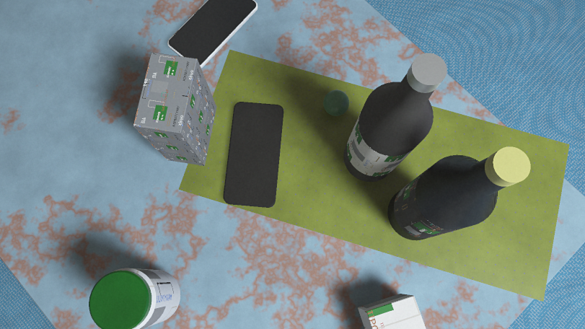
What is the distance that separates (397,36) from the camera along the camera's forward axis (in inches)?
29.28

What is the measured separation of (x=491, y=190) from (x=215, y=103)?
417 mm

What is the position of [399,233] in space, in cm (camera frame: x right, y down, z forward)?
(14.9, 9.6, 66.5)

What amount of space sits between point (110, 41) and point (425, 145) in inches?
20.17

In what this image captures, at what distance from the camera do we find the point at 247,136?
2.277 ft

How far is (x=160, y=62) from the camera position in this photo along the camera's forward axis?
552mm

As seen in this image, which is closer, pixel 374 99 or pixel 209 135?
pixel 374 99

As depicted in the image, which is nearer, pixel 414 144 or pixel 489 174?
pixel 489 174

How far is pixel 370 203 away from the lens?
68.2 centimetres

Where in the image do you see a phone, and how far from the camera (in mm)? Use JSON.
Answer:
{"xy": [254, 154], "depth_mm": 688}

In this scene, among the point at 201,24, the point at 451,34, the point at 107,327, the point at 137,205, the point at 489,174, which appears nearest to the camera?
the point at 489,174

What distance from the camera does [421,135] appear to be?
0.502 m

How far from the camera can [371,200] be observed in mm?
683

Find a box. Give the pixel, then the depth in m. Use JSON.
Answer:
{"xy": [176, 109], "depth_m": 0.538}

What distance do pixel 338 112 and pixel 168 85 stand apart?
0.253m

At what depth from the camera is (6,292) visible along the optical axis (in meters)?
1.554

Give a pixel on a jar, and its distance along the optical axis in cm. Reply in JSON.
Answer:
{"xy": [133, 299], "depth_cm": 50.3}

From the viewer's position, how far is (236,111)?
70.3 centimetres

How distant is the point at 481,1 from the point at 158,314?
1749 mm

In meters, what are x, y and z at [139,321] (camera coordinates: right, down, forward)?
(-0.162, 0.166, 0.499)
